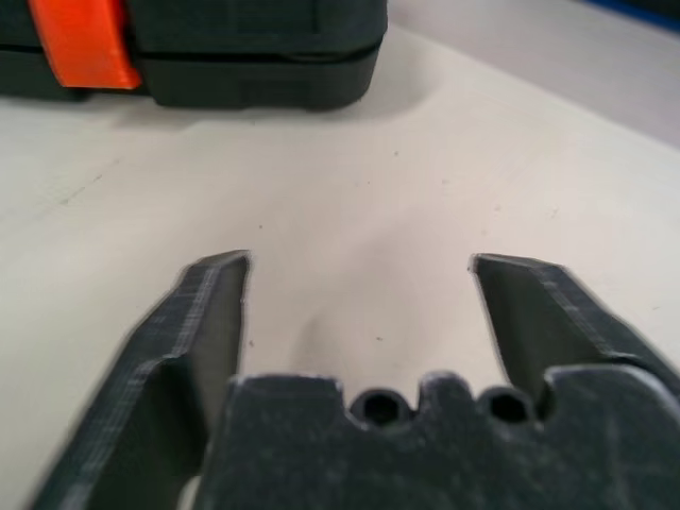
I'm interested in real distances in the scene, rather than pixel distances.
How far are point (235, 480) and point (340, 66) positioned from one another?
17.3 centimetres

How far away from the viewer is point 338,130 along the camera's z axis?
0.658 feet

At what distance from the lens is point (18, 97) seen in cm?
19.3

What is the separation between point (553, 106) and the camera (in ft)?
0.749

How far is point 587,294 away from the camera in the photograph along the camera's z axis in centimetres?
7.2

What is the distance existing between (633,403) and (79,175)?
18.8cm

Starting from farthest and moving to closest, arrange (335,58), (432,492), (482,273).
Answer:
(335,58) > (482,273) > (432,492)

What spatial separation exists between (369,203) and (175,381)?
0.125 m

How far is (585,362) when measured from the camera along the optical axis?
2.52 inches

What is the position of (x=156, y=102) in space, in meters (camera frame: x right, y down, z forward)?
(-0.081, -0.068, 0.191)

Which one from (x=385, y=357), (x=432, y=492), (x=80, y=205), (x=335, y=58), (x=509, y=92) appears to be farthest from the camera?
(x=509, y=92)

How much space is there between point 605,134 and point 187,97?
21.0 cm

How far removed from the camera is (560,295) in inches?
2.82

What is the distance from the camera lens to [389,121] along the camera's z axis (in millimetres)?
207

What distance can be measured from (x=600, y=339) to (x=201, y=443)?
64mm

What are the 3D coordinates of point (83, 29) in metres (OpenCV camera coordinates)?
(-0.099, -0.087, 0.164)

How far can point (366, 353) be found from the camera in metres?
0.130

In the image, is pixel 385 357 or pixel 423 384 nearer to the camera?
pixel 423 384

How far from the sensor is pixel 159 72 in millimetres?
178

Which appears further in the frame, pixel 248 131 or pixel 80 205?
pixel 248 131

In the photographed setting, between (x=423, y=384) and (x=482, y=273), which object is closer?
(x=423, y=384)

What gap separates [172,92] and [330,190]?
3.32 inches

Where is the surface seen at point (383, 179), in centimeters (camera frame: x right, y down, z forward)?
(2.1, -3.2, 18.4)
